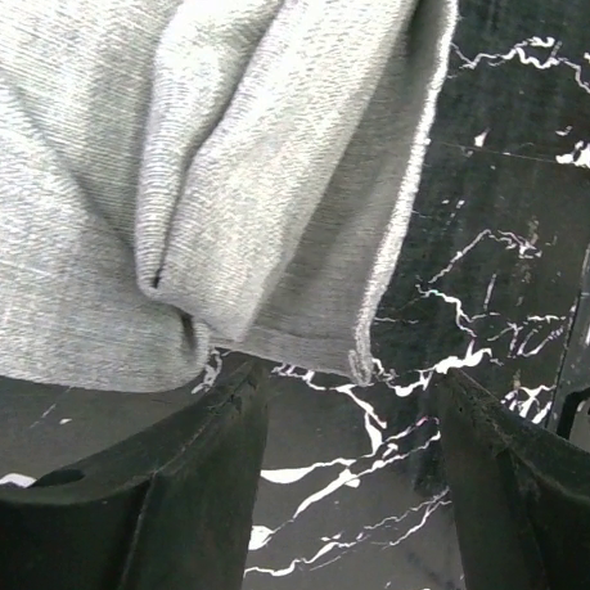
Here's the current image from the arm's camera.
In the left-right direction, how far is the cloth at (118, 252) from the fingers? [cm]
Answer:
Around 5.6 centimetres to the left.
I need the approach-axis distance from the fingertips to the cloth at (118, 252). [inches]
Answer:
That'd be 0.6 inches.
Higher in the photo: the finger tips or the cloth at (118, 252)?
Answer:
In the photo, the cloth at (118, 252) appears higher than the finger tips.
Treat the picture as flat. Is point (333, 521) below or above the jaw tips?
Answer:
In the picture, point (333, 521) is below the jaw tips.
